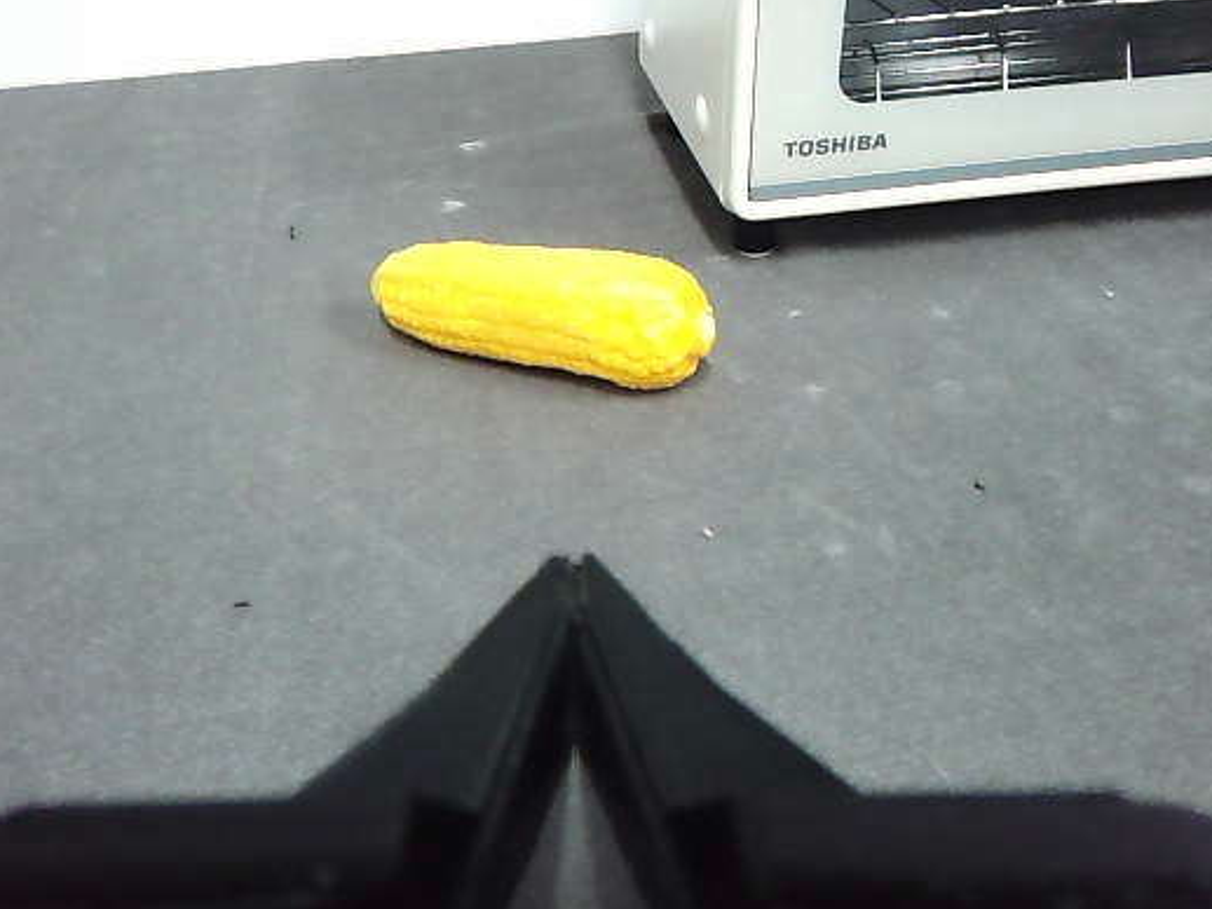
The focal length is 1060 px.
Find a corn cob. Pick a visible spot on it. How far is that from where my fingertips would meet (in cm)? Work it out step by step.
Where the fingertips would meet: pixel (579, 631), depth ≈ 12.3 cm
Corn cob: pixel (542, 312), depth ≈ 36.3 cm
Ahead = object depth - fingertip depth = 36.3 - 12.3 = 24.0 cm
Right of the fingertips ≈ -1.1 cm
Down from the fingertips ≈ -5.1 cm
Distance = sqrt(ahead^2 + right^2 + down^2) = sqrt(24.0^2 + (-1.1)^2 + (-5.1)^2) = 24.6 cm
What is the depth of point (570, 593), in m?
0.117
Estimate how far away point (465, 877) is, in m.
0.069
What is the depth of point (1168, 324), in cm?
39.0
